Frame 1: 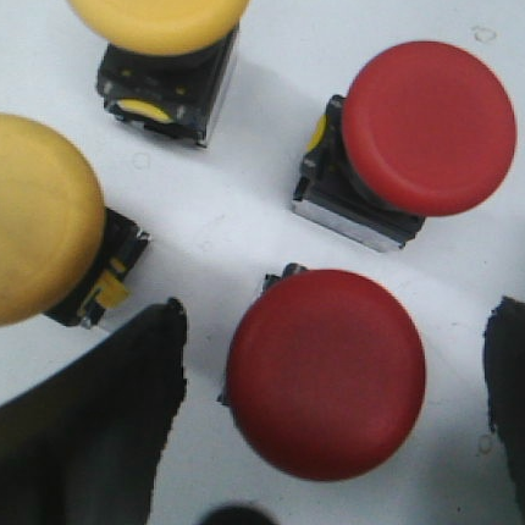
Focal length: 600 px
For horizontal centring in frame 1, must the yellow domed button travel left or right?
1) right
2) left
1)

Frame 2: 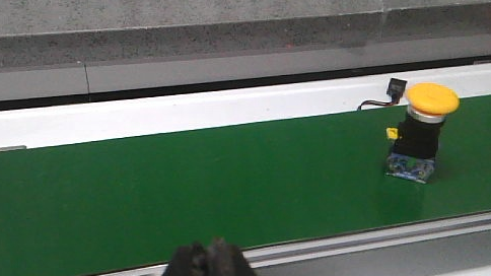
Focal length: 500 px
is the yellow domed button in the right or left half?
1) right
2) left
1)

